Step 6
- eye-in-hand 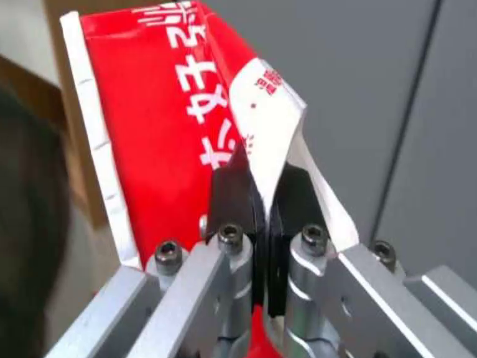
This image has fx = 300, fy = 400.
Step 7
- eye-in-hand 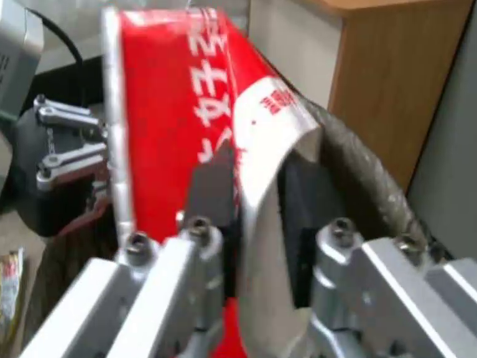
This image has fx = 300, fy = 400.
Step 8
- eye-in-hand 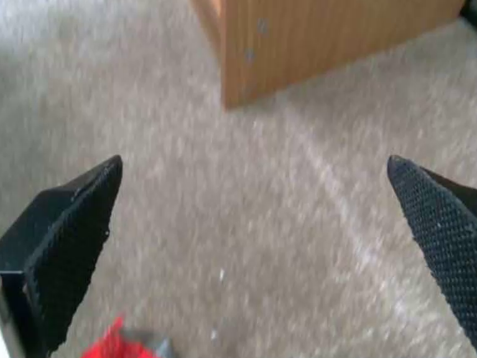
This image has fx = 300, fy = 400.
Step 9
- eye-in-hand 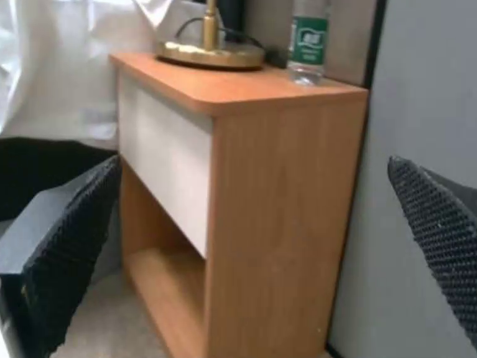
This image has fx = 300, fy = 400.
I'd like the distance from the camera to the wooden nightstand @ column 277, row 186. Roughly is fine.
Approximately 0.42 metres.

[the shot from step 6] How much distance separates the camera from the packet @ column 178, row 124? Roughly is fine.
0.15 metres.

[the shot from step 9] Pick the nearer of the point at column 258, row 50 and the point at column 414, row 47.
The point at column 414, row 47.

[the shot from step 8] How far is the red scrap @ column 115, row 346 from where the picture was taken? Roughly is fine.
Close to 0.20 metres.

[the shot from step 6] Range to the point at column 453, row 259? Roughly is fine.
It's roughly 0.50 metres from the lens.

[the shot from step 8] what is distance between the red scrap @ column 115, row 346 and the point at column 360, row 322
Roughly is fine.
Approximately 0.17 metres.

